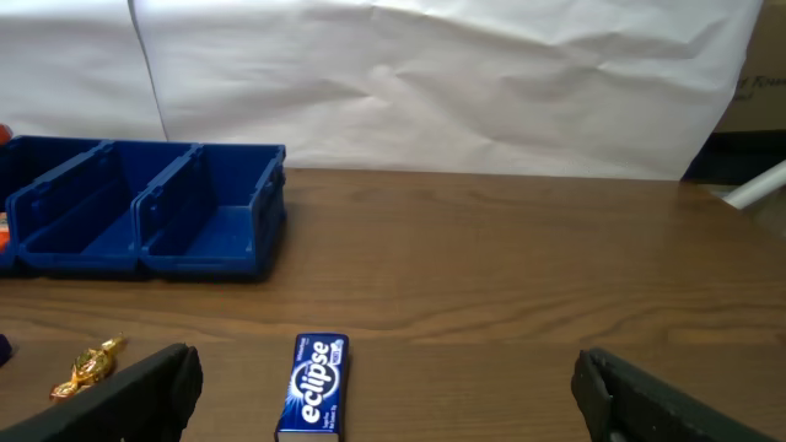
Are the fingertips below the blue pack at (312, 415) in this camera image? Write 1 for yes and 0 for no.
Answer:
0
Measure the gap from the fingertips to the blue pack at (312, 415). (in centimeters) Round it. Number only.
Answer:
17
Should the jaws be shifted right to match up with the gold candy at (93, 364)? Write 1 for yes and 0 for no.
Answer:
0
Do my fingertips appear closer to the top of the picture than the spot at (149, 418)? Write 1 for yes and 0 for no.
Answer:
1
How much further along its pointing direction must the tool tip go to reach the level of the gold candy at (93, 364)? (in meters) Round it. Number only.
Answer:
0.12
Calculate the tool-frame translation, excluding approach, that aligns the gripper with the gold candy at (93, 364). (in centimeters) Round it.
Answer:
left: 21, down: 14
